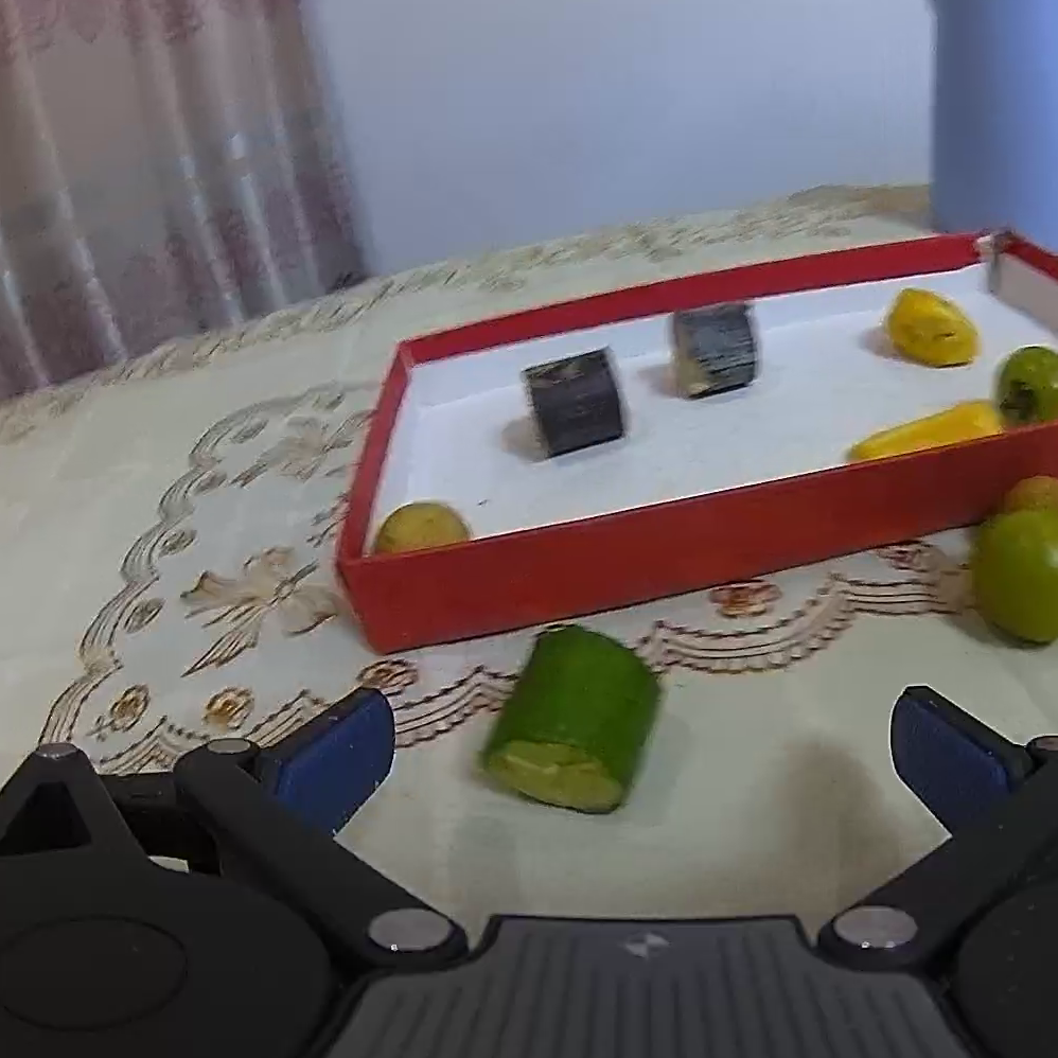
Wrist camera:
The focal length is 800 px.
What does the green cut chunk measure across? Give it in cm. No need to be exact.
=> Side to side, the width of the green cut chunk is about 3 centimetres.
